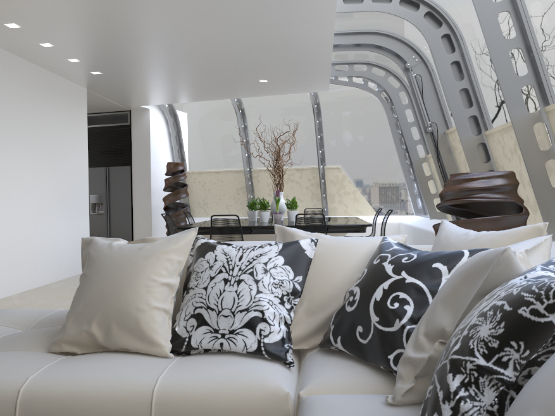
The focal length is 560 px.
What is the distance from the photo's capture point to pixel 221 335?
7.00 feet

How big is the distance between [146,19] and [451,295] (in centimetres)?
490

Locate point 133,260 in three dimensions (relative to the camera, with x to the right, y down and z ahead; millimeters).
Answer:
(-589, 214, 2309)

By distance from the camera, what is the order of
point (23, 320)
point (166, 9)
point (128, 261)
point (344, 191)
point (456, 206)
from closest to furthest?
point (128, 261) < point (23, 320) < point (456, 206) < point (166, 9) < point (344, 191)

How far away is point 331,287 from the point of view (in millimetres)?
2286

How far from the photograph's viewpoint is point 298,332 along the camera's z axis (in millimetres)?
2263

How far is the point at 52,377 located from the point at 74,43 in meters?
5.28

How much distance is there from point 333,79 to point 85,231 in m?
4.76

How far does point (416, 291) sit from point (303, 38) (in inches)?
194

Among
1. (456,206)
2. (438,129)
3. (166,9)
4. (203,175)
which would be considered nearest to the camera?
(456,206)

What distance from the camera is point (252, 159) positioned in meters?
11.6

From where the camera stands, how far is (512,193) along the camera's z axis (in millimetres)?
3493

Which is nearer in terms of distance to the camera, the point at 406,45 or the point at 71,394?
the point at 71,394

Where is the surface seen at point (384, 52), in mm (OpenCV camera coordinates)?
(1405, -2049, 7341)

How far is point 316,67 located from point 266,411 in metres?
6.49

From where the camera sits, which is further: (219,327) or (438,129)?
(438,129)

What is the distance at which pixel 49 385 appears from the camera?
75.3 inches

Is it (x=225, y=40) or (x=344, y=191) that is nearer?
(x=225, y=40)

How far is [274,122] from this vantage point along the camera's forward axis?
440 inches

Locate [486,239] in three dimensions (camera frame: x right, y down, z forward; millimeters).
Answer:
(794, 119, 2123)

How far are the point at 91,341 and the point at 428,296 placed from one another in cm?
133

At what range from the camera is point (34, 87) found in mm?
7288

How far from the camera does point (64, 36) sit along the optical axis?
20.0 ft
